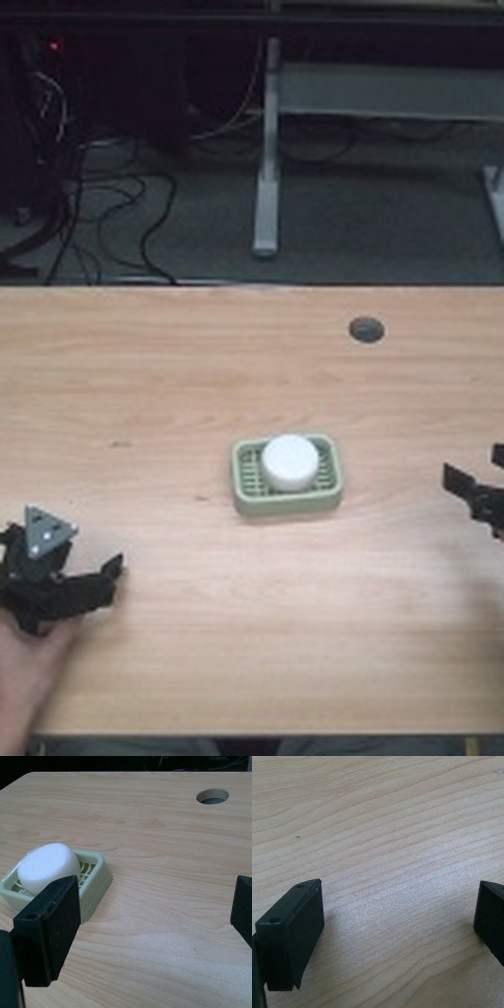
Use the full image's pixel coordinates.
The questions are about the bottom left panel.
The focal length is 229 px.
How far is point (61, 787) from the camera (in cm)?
51.2
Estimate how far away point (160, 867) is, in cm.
27.9
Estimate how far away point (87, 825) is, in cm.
38.1
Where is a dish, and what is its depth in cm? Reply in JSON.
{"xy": [96, 882], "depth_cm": 25.0}
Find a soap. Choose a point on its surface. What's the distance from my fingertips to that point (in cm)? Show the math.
Where the fingertips would meet: pixel (155, 895), depth ~ 11.2 cm
Soap: pixel (45, 866), depth ~ 24.2 cm
Ahead = object depth - fingertip depth = 24.2 - 11.2 = 13.0 cm
Right of the fingertips ~ -10.6 cm
Down from the fingertips ~ -2.3 cm
Total distance = sqrt(ahead**2 + right**2 + down**2) = sqrt(13.0**2 + (-10.6)**2 + (-2.3)**2) = 16.9 cm
